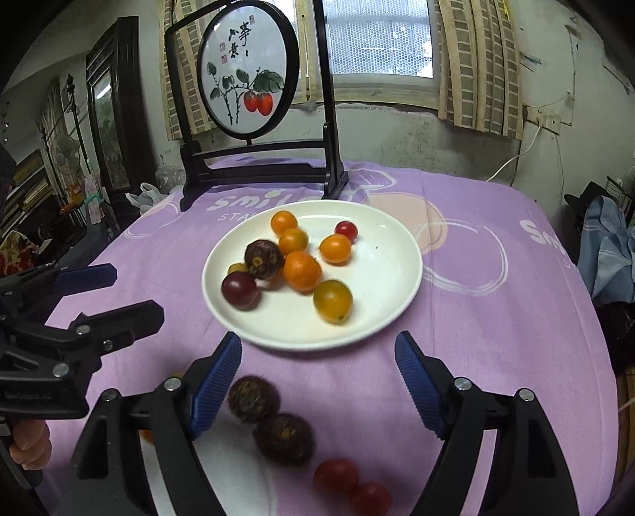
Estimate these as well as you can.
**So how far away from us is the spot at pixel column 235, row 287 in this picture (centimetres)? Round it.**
I'd estimate 24 cm.

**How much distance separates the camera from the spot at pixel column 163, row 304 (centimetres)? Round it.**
Around 28 cm.

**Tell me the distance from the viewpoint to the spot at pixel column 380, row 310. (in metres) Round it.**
That's 0.23 m.

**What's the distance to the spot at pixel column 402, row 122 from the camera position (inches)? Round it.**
Roughly 32 in.

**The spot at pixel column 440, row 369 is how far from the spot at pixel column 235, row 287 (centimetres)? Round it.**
roughly 21 cm

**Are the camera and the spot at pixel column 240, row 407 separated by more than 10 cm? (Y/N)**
Y

